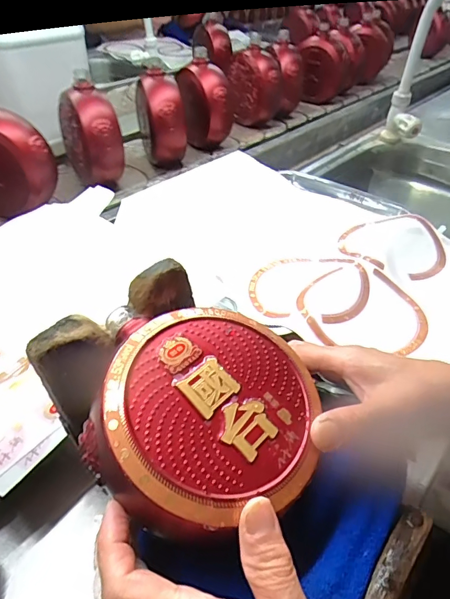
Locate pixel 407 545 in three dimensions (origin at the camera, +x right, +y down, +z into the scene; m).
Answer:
(0.109, 0.146, 0.249)

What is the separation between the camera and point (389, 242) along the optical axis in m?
0.56

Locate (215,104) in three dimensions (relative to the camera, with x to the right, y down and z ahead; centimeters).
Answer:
(-1.7, -34.1, 73.1)

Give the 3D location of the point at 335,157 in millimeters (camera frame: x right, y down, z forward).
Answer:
(224, -287, 849)

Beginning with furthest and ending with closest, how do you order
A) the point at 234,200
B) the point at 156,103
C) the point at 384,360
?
the point at 234,200, the point at 156,103, the point at 384,360

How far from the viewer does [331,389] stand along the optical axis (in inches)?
11.34

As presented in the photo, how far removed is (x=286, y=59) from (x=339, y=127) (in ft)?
0.61

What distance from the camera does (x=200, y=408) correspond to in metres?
0.23

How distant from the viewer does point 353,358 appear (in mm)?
280

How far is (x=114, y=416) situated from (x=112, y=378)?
22mm

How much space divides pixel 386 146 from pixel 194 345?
84.4 centimetres

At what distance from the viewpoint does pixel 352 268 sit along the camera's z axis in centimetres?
49.8

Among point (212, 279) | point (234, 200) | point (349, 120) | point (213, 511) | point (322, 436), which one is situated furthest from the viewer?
point (349, 120)

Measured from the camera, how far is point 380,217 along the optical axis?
62.6cm

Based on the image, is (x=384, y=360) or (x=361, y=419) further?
(x=384, y=360)

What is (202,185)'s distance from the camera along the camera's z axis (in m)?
0.76

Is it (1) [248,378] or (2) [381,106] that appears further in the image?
(2) [381,106]

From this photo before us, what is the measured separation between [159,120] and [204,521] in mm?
611

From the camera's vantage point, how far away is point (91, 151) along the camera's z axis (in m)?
0.61

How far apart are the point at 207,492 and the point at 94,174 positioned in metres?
0.55

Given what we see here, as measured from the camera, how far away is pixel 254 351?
26.8 cm

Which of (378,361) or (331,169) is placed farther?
(331,169)

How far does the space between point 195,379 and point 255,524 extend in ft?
0.27
